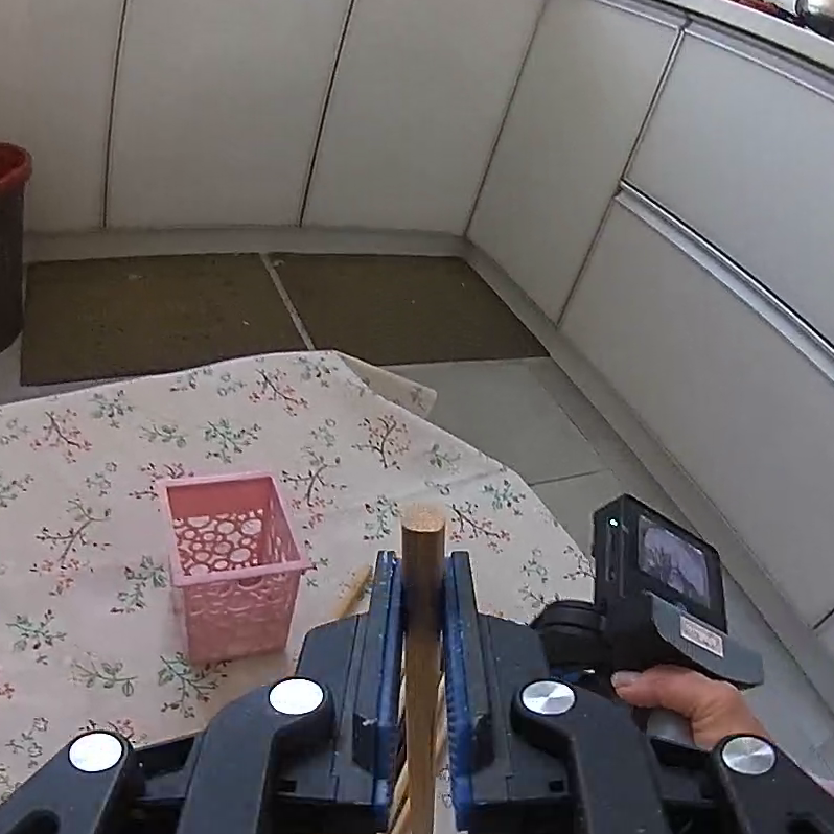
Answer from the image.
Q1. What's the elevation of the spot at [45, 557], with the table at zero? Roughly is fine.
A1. 0 mm

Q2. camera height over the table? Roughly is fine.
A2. 393 mm

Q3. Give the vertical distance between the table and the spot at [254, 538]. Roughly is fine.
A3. 36 mm

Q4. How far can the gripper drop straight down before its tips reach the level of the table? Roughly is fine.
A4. 286 mm

